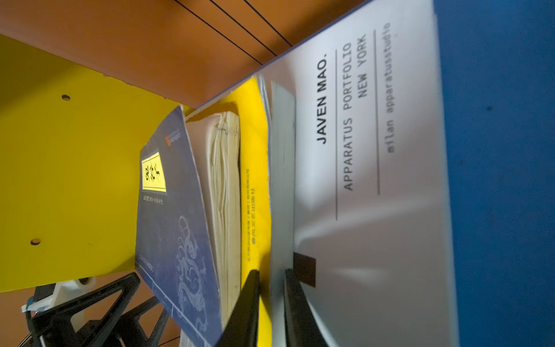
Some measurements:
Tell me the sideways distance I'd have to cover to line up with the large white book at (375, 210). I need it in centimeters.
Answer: right 4.2 centimeters
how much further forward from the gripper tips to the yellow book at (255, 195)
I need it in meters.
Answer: 0.021 meters
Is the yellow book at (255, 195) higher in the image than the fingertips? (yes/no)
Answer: yes
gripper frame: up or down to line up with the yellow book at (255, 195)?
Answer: up
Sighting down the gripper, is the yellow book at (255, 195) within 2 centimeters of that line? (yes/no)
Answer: no
